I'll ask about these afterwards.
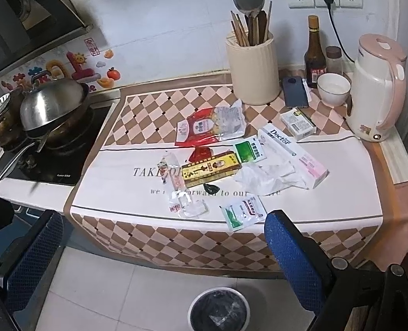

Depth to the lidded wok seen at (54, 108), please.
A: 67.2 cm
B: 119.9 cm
A
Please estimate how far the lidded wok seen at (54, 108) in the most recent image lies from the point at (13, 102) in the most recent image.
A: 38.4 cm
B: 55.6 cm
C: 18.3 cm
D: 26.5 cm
A
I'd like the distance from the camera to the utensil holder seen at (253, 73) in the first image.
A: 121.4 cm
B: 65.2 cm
B
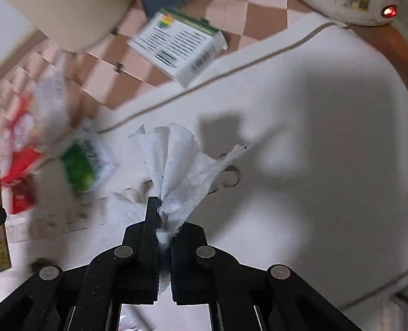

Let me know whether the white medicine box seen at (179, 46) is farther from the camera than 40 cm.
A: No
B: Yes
A
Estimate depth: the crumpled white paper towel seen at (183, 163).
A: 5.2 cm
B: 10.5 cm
B
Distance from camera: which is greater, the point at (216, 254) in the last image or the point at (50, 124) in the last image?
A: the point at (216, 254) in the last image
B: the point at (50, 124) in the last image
B
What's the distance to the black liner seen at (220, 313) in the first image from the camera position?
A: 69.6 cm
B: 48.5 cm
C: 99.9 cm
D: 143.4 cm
C
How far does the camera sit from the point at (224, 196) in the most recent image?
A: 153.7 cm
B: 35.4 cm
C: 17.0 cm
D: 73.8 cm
C
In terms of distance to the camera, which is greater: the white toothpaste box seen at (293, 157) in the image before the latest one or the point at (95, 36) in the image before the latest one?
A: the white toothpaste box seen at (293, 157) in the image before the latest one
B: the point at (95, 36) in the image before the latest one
B
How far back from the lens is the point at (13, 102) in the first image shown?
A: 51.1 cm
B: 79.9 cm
B
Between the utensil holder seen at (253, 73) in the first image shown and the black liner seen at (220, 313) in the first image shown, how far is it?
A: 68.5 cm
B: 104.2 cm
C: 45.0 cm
B
